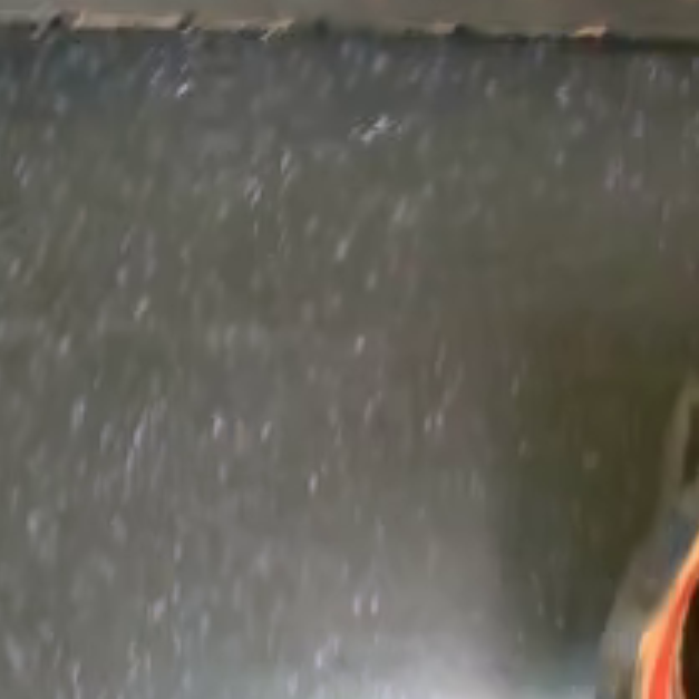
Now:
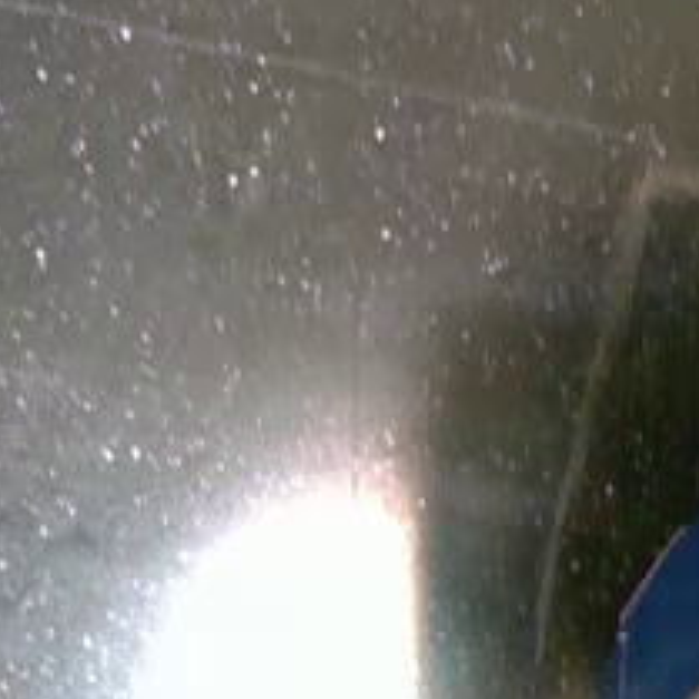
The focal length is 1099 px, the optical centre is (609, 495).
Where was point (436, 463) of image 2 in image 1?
[586, 585]
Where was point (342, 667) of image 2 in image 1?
out of view
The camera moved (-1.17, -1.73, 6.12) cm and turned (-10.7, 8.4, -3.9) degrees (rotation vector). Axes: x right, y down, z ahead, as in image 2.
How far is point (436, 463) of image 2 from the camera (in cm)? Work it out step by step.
Match in image 1: (586, 585)
Lens distortion: small
Corrected for the turn = (586, 585) rotated by (10.7, -8.4, 3.9) degrees = (423, 371)
Disparity in y = 371 - 463 = -92 px
Pixels from centre = 371 - 495 = -124 px
Depth = (focal length * move down - pixels from centre * move ahead) / disparity = (1099 * (-1.73) - (-124) * 6.12) / (-92) = (-1901.27 - (-758.88)) / (-92) = -1142.39 / (-92) = 12.4 cm
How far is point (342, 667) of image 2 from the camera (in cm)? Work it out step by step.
Match in image 1: out of view, so can't triangulate
Depth ≈ 13.2 cm
